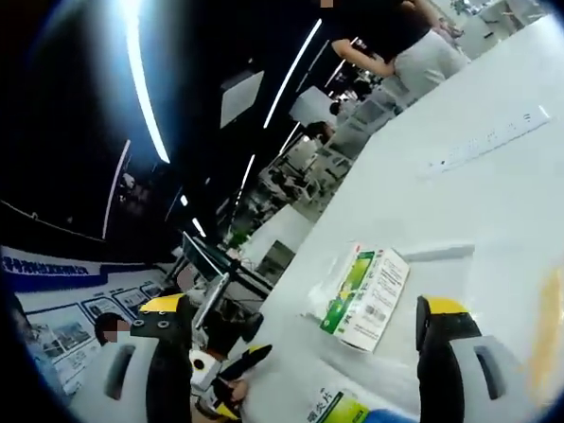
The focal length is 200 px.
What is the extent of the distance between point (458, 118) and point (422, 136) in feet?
0.254

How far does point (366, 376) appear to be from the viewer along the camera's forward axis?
9.2 cm

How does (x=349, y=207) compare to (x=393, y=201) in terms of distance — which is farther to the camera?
(x=349, y=207)

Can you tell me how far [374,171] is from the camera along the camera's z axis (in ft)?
1.150

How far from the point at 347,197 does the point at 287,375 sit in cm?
33.5

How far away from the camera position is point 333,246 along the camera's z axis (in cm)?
29.2

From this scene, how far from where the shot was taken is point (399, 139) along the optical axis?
33.0cm

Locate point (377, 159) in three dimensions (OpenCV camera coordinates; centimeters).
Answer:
(20.0, -11.1, 38.1)

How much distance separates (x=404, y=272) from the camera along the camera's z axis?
13.3cm

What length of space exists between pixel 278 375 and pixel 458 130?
364mm

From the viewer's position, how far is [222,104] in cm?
301.5

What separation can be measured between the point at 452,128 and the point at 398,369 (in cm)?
28.2

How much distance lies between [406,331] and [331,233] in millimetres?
244

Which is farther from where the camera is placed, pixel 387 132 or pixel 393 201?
pixel 387 132

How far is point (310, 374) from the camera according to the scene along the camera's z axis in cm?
13.5

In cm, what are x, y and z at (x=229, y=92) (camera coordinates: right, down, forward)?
(-92.9, -198.3, 285.7)

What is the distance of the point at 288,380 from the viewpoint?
0.148m

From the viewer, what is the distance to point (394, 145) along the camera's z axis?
340 millimetres

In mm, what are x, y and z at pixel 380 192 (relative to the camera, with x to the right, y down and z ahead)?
(145, -28, 269)

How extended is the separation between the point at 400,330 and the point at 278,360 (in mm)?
155

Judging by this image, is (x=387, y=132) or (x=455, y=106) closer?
(x=455, y=106)
